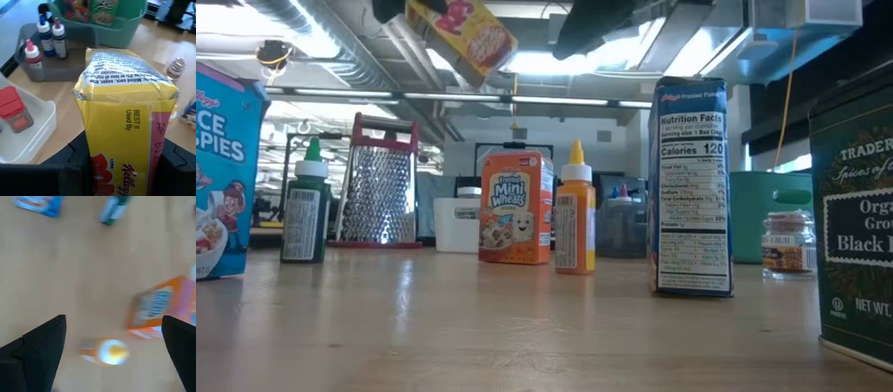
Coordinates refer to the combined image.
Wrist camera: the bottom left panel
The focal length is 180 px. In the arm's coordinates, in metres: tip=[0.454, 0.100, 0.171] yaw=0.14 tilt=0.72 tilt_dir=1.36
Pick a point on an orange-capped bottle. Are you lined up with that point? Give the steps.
Orange-capped bottle: pixel (108, 351)
Spot straight below the gripper: (71, 338)
Offset right in the picture ≈ 0.027 m
Offset up in the picture ≈ -0.018 m
Picture right, in the arm's axes = (cos(yaw), sin(yaw)) = (cos(0.14), sin(0.14)) = (0.990, 0.140)
Picture up, in the arm's axes = (-sin(yaw), cos(yaw)) = (-0.140, 0.990)
Move = offset right * picture right + offset up * picture up = 0.027 * (0.990, 0.140) + (-0.018) * (-0.140, 0.990) = (0.029, -0.014) m
Goal = tip + move = (0.454, 0.100) + (0.029, -0.014) = (0.483, 0.086) m
Length of the move = sqrt(0.029^2 + (-0.014)^2) = 0.032 m
Lined up (within 0.02 m)? 0.032 >= 0.02, so no
